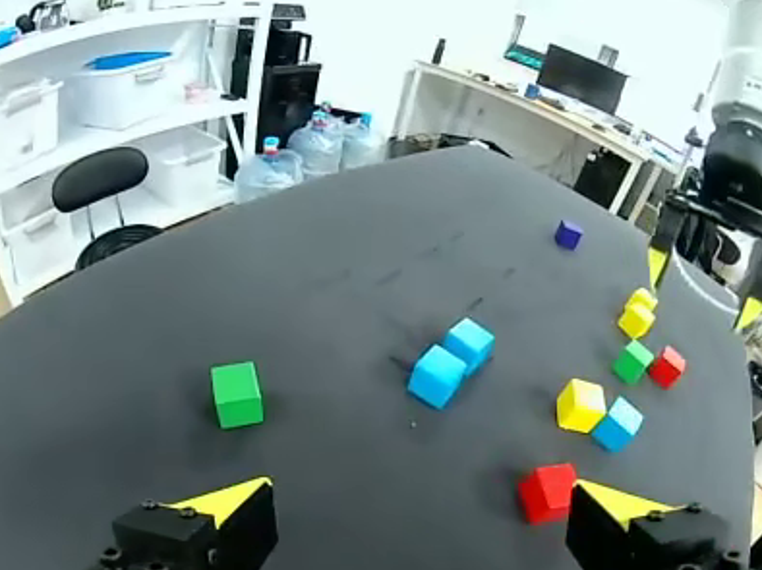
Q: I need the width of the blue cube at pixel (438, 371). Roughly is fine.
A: 35 millimeters
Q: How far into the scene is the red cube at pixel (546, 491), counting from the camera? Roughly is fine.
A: 240 millimeters
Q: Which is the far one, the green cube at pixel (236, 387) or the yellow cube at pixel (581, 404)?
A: The yellow cube
